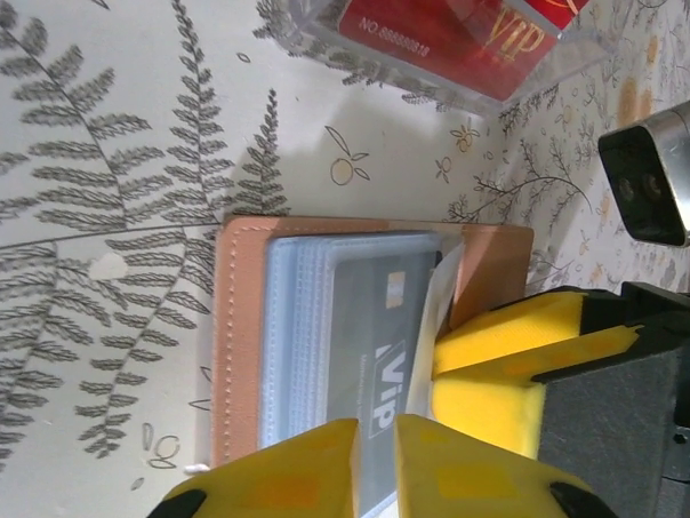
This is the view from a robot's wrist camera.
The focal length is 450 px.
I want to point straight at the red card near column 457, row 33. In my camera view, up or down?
Up
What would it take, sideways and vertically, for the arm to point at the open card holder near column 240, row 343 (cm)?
Left by 3.5 cm and up by 0.7 cm
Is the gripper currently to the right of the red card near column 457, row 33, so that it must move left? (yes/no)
No
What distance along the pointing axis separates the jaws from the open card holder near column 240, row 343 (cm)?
2.5 cm
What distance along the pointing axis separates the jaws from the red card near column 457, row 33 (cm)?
7.8 cm
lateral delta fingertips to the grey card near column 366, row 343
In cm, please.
Left by 0.3 cm
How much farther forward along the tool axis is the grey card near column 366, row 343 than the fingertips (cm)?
4.2 cm
